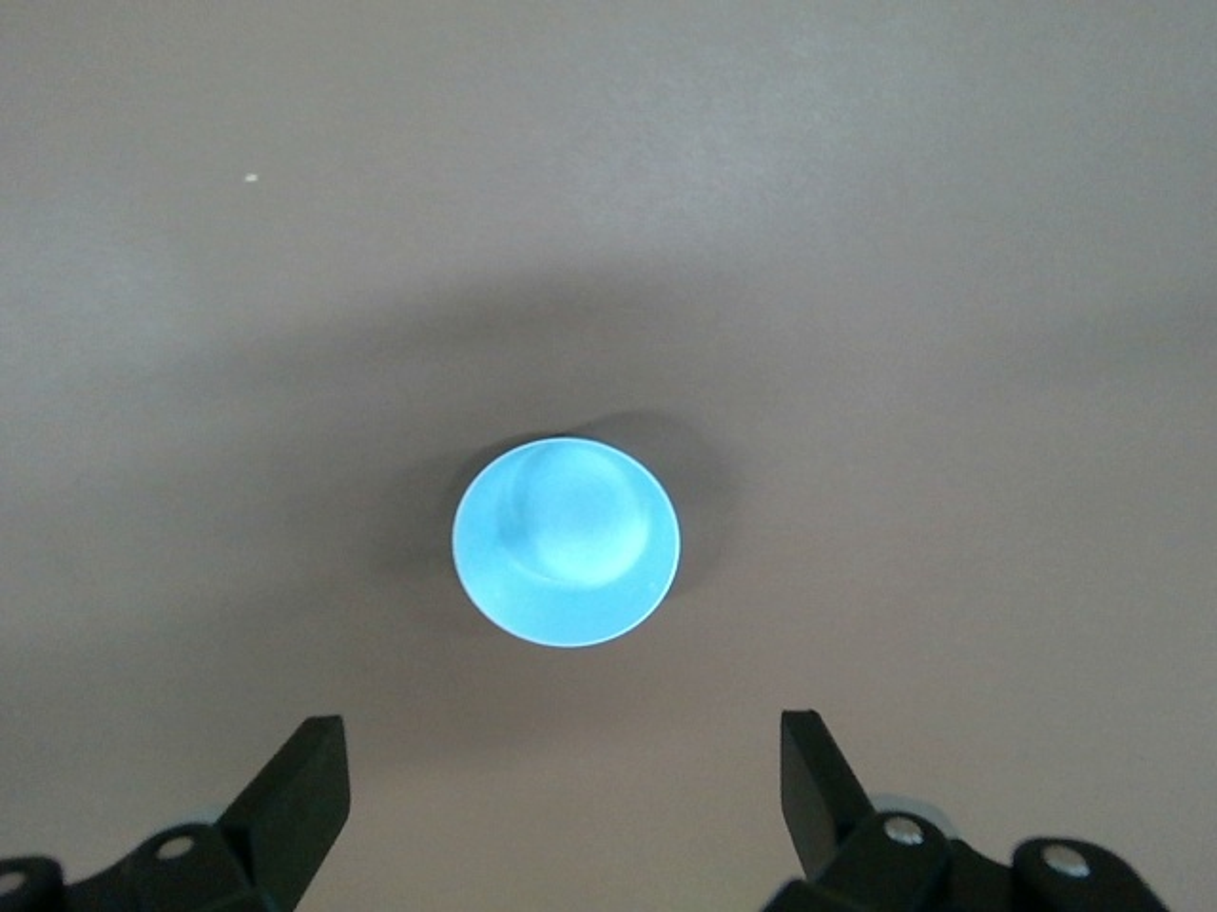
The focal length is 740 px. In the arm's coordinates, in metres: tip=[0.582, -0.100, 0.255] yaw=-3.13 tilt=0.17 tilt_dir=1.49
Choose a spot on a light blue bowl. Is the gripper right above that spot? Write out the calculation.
Light blue bowl: at (563, 542)
Going straight down, the gripper lands at: (595, 442)
Error right in the image ≈ -0.020 m
Error up in the image ≈ -0.065 m
Image right, in the arm's axes = (cos(yaw), sin(yaw)) = (cos(-3.13), sin(-3.13)) = (-1.000, -0.012)
Image up, in the arm's axes = (-sin(yaw), cos(yaw)) = (0.012, -1.000)
Move = error right × image right + error up × image up = -0.020 × (-1.000, -0.012) + (-0.065) × (0.012, -1.000) = (0.019, 0.065) m
Target = tip + move = (0.582, -0.100) + (0.019, 0.065) = (0.601, -0.035) m
Distance to move = √(0.019² + 0.065²) = 0.068 m
Lined up (within 0.02 m)? 0.068 ≥ 0.02, so no
